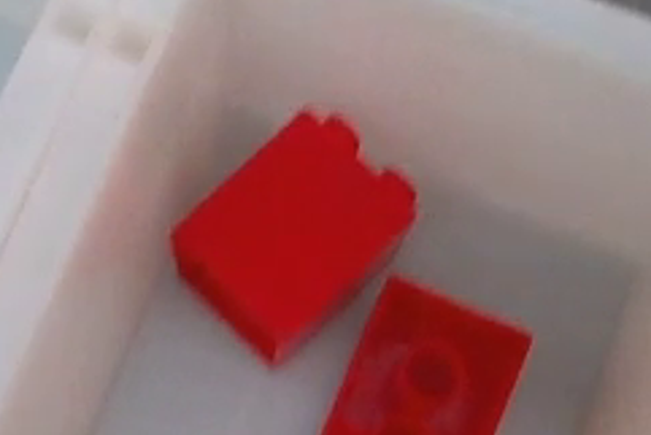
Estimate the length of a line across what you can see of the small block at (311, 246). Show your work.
Physical size ≈ 3.3 cm
Opposite edges: (235, 170), (355, 291)
Size in the image = √((355 − 235)² + (291 − 170)²) = 170 px
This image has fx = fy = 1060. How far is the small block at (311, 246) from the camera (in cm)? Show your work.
Depth = focal length × physical size / size in the image = 1060 × 3.3 / 170 = 20.6 cm
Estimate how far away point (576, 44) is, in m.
0.167
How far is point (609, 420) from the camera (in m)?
0.212
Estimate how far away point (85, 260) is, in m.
0.172
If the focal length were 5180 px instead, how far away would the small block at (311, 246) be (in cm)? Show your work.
Depth = focal length × physical size / size in the image = 5180 × 3.3 / 170 = 100.6 cm
